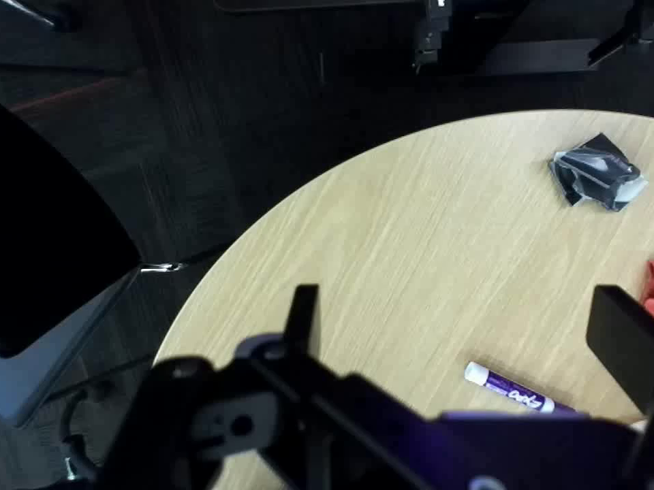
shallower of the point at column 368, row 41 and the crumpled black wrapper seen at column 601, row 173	The crumpled black wrapper seen at column 601, row 173
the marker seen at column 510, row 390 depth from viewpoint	0.49 m
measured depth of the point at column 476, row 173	0.48 m
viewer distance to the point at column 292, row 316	0.14 m
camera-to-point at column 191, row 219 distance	1.36 m
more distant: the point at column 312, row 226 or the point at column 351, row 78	The point at column 351, row 78
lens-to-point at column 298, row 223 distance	0.51 m
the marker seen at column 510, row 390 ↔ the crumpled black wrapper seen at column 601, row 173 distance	0.23 m
